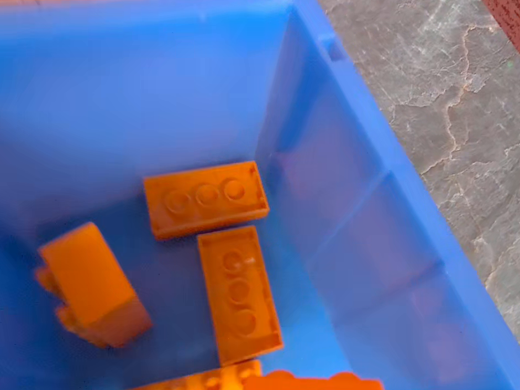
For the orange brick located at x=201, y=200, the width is 3.5 cm.
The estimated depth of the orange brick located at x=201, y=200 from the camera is 21.1 cm.
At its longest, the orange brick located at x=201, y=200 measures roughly 6.4 cm.
